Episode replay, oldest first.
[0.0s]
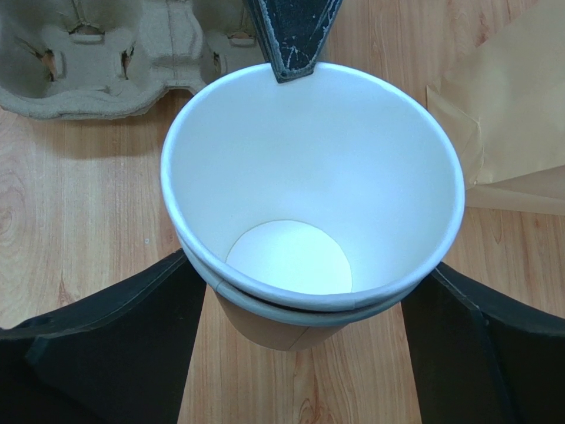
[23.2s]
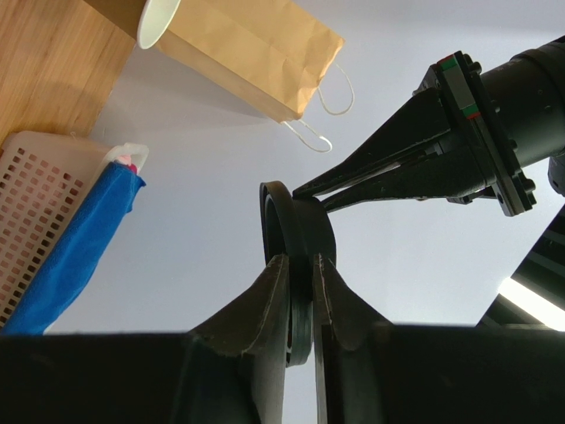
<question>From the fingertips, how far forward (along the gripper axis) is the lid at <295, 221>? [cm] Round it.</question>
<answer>1 cm.</answer>
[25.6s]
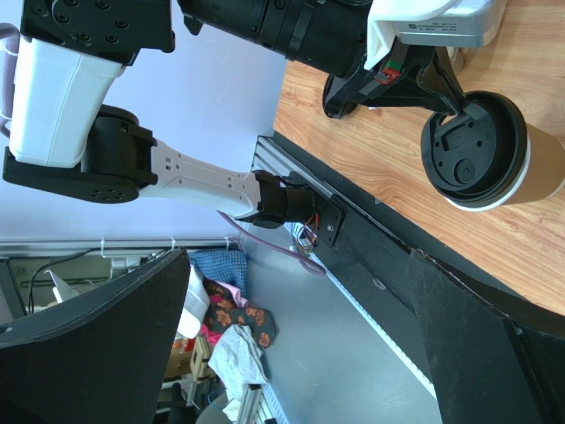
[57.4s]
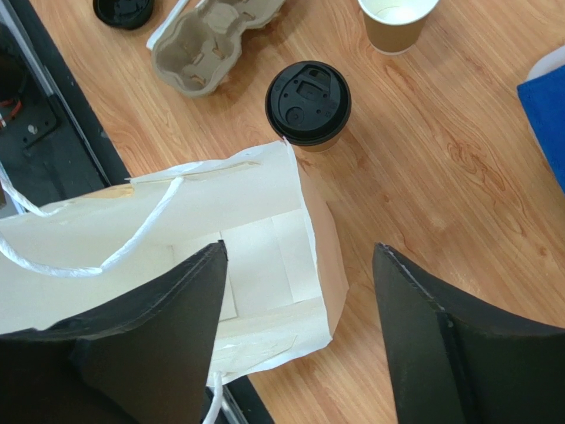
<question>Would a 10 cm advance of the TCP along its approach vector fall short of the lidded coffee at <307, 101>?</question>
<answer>Yes.</answer>
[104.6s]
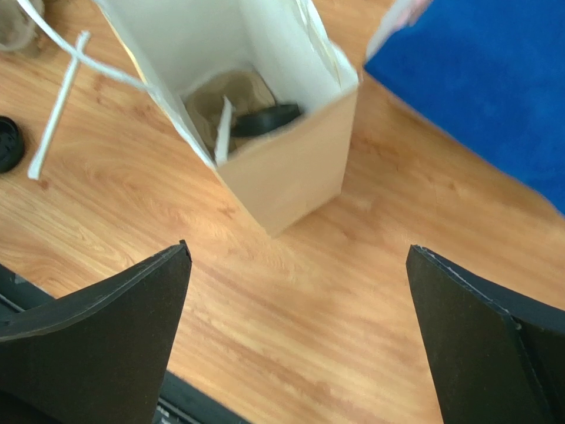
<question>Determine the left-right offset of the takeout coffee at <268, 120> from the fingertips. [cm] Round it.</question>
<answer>Left by 3 cm.</answer>
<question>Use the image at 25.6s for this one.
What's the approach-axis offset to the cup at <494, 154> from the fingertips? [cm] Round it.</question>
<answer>12 cm.</answer>
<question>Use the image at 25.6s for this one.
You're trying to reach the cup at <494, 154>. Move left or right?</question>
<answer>Right.</answer>
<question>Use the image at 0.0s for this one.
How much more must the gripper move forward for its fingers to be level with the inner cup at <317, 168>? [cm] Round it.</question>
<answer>3 cm.</answer>
